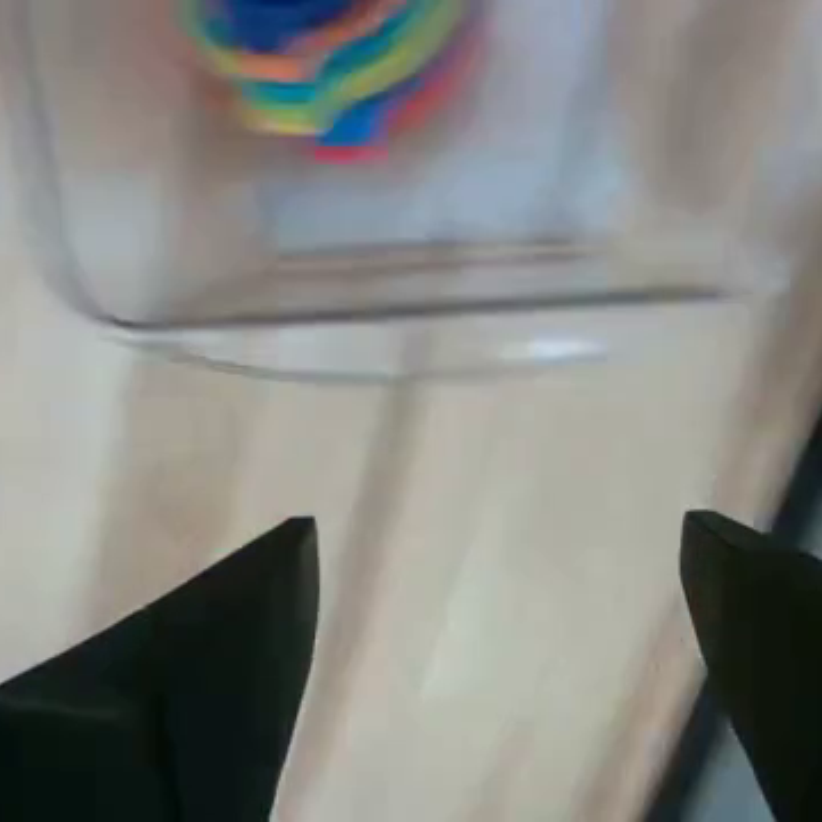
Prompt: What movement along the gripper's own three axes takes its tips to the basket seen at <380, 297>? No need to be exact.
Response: Left by 28 millimeters, then up by 7 millimeters, then forward by 159 millimeters

